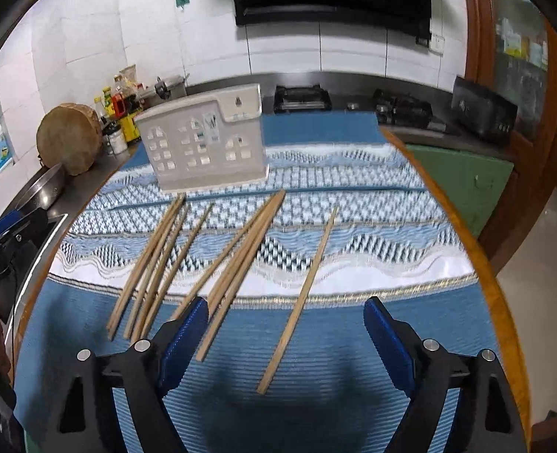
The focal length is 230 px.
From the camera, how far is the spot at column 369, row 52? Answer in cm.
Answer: Maybe 78.0 cm.
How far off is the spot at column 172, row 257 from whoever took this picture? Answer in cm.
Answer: The camera is 26.0 cm from the spot at column 172, row 257.
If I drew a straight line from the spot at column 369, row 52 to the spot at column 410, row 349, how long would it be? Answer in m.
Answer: It's about 1.192 m.
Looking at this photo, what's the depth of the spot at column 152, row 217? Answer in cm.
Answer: 32.1 cm, roughly.
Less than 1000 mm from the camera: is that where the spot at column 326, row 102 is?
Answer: Yes.
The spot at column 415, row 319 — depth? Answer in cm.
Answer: Estimated at 17.5 cm.
